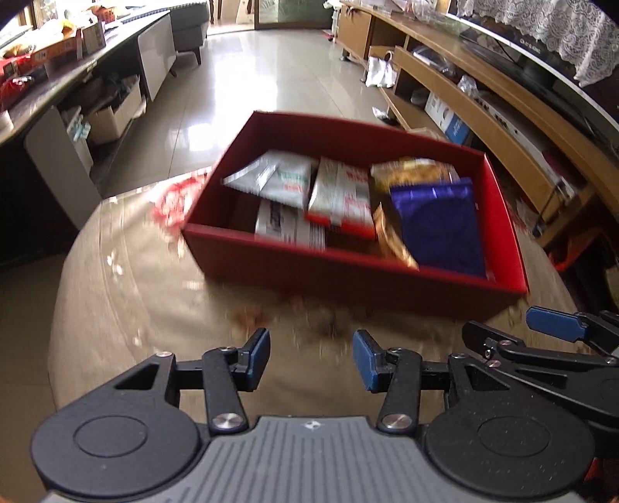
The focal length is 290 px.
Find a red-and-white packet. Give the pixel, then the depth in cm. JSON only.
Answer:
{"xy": [341, 197], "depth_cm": 26.0}

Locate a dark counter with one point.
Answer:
[58,88]

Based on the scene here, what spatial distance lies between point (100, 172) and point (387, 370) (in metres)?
0.726

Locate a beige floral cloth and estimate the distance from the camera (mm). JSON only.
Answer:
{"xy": [135, 294], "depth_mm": 233}

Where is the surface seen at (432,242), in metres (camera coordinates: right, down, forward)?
(0.098, -0.021, 0.221)

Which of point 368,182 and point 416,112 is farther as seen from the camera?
point 416,112

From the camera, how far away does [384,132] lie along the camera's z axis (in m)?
0.282

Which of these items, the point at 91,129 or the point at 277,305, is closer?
the point at 277,305

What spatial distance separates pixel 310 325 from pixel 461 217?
0.157 m

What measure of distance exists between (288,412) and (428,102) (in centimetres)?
91.2

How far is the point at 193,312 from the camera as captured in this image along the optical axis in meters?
0.231

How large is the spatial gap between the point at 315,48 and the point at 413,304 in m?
1.878

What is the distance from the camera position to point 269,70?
1.156m

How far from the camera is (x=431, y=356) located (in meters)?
0.226

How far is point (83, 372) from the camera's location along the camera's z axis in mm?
189

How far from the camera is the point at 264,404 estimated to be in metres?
0.199

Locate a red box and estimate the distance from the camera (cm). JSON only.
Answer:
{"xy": [347, 271], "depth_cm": 19.7}

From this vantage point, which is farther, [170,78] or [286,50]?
[286,50]

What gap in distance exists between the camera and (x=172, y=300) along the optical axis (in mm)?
235

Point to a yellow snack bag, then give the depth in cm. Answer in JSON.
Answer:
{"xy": [410, 173], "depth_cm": 25.0}

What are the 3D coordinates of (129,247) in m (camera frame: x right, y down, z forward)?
(-0.190, -0.022, 0.257)

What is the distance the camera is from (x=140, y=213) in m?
0.281

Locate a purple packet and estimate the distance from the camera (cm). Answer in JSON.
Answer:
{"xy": [437, 228], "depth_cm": 22.1}
